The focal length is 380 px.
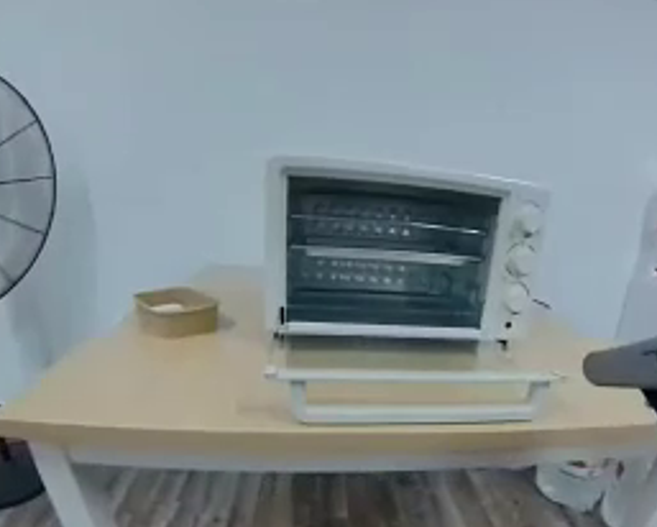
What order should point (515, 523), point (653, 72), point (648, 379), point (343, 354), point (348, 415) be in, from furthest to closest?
1. point (653, 72)
2. point (515, 523)
3. point (343, 354)
4. point (348, 415)
5. point (648, 379)

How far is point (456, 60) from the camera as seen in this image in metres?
1.37

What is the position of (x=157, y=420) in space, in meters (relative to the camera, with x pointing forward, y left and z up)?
(0.353, 0.177, -0.150)

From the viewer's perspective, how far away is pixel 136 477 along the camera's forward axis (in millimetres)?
1228

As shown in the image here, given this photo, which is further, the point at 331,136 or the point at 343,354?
the point at 331,136

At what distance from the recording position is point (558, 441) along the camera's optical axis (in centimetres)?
36.1

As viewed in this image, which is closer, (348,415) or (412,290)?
(348,415)

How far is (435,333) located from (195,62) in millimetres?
1285

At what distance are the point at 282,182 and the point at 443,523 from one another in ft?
3.82

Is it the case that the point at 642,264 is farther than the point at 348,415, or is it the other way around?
the point at 642,264

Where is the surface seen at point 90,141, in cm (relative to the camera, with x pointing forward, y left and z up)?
(136.0, 86.3, 47.9)

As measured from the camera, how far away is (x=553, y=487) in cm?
112.7

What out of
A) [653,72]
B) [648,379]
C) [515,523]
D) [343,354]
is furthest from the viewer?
[653,72]

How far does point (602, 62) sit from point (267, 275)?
169.1cm

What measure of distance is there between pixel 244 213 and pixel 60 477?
112.3 cm

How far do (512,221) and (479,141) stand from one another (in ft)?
3.21

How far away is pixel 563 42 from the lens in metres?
1.36

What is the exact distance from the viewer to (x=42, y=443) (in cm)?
35.8

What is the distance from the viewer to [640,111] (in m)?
1.40

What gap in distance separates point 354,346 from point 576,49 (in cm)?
159.4

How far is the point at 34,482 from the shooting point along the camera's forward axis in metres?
1.08

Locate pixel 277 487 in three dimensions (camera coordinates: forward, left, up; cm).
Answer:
(121.4, 20.0, -78.3)

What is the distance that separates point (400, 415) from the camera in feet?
1.19
